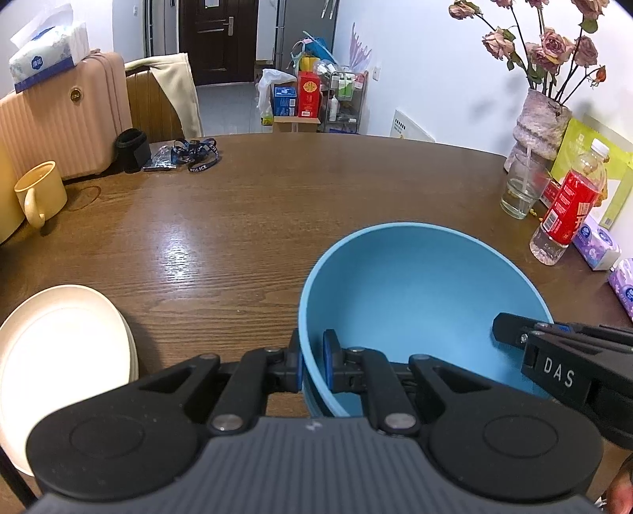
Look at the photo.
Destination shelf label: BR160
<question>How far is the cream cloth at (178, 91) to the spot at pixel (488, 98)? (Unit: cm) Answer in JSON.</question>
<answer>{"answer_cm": 96.2}</answer>
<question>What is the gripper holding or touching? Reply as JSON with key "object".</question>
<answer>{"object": "blue bowl"}</answer>
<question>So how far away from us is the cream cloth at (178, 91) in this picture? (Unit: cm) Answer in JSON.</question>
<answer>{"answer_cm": 59.3}</answer>
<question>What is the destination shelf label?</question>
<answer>The destination shelf label is BR160.</answer>
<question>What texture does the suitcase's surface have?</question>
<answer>Vertical ridges</answer>
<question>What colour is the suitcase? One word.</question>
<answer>Pink</answer>
